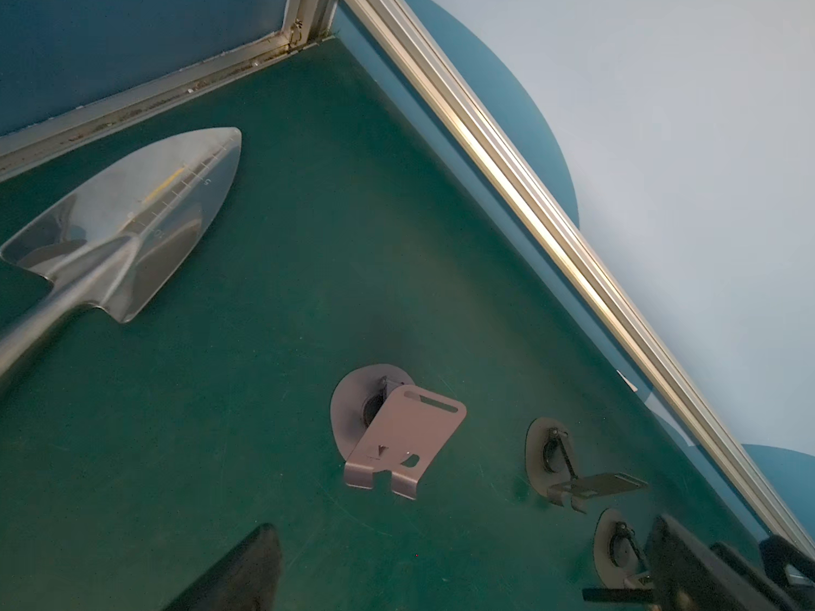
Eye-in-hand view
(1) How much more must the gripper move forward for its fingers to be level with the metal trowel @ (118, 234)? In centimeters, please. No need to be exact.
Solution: 17 cm
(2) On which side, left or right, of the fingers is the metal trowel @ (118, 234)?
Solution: left
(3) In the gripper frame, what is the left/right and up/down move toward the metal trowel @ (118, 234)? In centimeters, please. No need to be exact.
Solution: left 21 cm / up 4 cm
